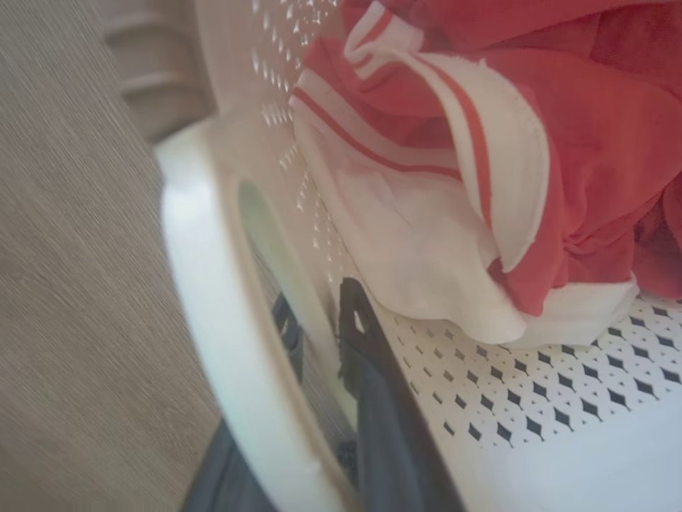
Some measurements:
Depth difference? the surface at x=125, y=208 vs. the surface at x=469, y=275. Depth difference is 154 millimeters.
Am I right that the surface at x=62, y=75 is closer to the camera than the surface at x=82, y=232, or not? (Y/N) Y
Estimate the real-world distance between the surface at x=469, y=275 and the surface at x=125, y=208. The distance is about 283 millimeters.
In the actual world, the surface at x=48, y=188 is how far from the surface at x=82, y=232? It's about 44 millimeters.
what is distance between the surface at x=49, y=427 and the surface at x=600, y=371 Close to 499 millimeters.
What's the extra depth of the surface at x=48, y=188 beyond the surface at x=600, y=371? I'd say 122 millimeters.
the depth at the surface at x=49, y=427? I'd say 363 millimeters.
